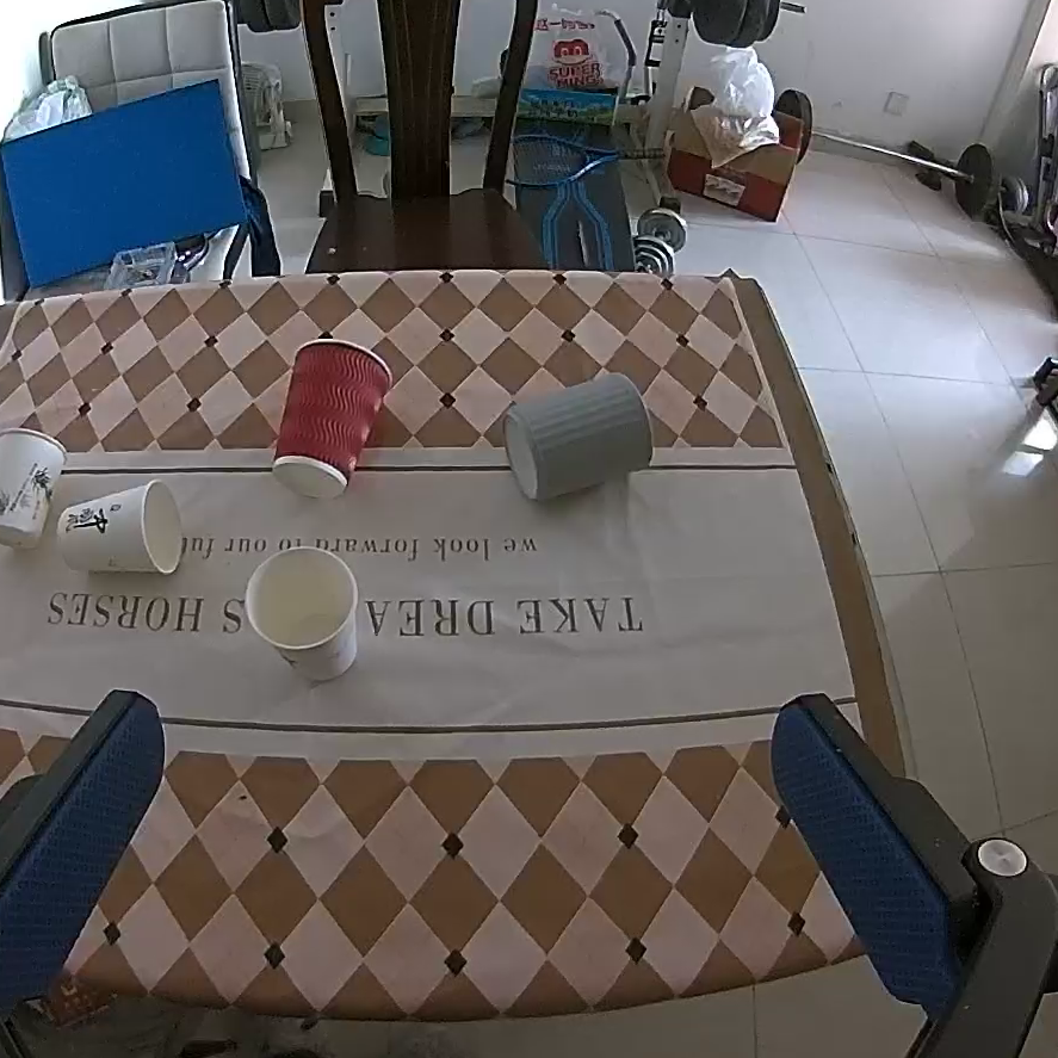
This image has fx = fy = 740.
Suppose the printed white cup at 30,461 and the red cup at 335,391 switched positions. On which side of the red cup at 335,391 would the printed white cup at 30,461 then be, right or left?
Right
If the red cup at 335,391 and the grey cup at 587,434 exchange spots in this image, where does the grey cup at 587,434 sit relative to the red cup at 335,391, right or left?
Left
To pan the camera from the grey cup at 587,434 toward the printed white cup at 30,461, which way should it not turn, right or left?
Right
